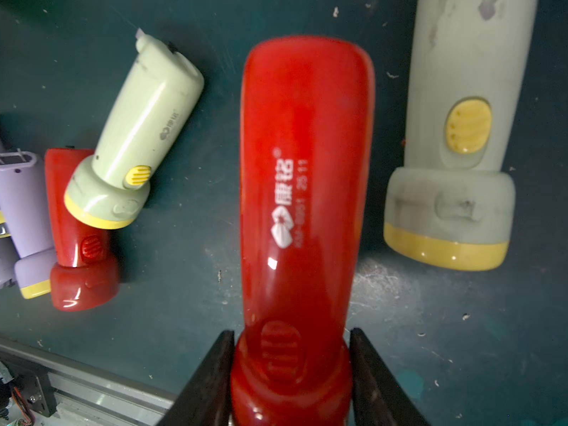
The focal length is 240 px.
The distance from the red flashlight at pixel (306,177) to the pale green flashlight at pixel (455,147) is 67mm.
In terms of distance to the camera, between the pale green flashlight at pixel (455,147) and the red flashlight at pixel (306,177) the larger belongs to the pale green flashlight.
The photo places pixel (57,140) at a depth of 230mm.
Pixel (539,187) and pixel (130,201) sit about 232mm from each other.
